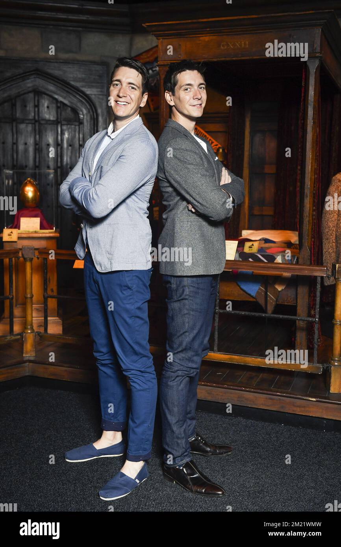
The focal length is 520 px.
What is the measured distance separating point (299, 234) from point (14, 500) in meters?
2.52

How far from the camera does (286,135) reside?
6051 millimetres

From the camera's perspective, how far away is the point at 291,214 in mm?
5996

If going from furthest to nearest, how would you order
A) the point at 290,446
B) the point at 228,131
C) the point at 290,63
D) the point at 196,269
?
the point at 228,131 > the point at 290,63 > the point at 290,446 > the point at 196,269

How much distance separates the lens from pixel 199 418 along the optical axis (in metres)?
3.40

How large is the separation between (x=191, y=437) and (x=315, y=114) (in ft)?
7.84

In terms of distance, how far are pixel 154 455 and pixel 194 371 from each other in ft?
2.14

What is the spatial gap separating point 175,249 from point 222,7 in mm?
4776

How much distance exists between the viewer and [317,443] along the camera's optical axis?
10.0 feet

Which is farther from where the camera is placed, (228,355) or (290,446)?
(228,355)

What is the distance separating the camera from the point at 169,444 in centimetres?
250

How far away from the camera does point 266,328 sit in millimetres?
3639

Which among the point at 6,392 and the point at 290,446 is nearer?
the point at 290,446

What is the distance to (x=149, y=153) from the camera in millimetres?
2320

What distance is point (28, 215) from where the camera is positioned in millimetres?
4770

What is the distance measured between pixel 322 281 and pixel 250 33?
89.9 inches

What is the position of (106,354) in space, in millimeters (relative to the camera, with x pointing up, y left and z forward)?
(-418, 331, 2646)

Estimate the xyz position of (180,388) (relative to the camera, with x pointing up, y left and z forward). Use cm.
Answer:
(-55, -5, 247)

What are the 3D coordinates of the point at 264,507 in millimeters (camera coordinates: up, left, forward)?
(-1071, -432, 2361)

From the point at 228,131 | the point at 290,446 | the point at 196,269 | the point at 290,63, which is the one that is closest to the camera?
the point at 196,269

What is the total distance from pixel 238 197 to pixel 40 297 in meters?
2.77

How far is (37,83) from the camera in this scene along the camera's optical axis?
6.70 meters

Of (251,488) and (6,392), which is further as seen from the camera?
(6,392)
